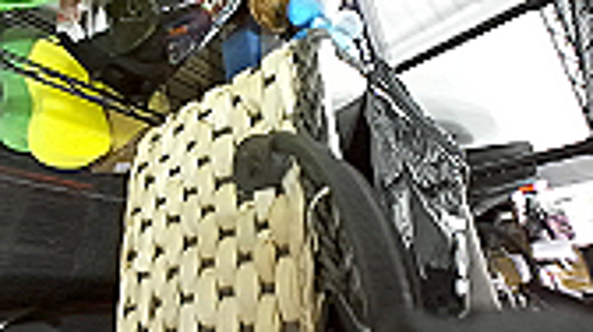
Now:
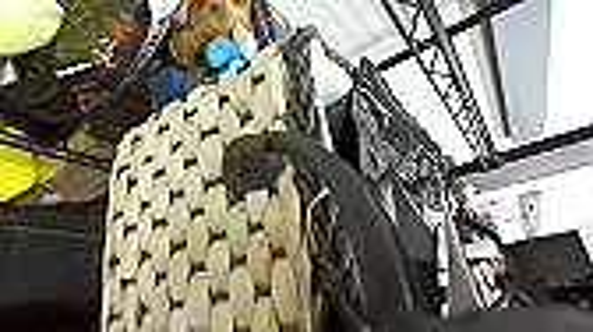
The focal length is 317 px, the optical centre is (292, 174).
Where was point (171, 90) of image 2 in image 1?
[245, 55]
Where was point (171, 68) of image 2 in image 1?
[245, 33]
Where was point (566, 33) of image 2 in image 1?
out of view
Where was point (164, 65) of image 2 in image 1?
[238, 29]
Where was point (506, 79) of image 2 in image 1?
out of view
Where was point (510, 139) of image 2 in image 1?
out of view
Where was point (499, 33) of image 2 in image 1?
out of view
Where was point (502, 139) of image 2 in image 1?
out of view
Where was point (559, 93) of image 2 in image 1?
out of view
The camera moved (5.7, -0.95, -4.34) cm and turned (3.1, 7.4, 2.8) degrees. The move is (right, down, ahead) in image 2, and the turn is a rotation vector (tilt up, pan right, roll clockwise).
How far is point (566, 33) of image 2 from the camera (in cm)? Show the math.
Match in image 1: out of view, so can't triangulate
Estimated depth ≈ 82.8 cm
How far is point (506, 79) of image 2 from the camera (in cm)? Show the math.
Match in image 1: out of view, so can't triangulate
Estimated depth ≈ 89.7 cm
